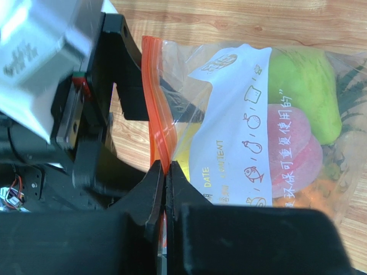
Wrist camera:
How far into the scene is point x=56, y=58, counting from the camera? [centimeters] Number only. 9.0
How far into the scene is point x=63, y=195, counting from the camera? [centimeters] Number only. 47.6
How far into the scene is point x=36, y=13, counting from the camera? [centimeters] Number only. 7.4
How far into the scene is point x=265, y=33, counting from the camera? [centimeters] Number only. 31.9
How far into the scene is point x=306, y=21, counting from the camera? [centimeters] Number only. 30.2
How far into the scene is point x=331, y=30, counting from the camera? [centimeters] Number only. 29.5
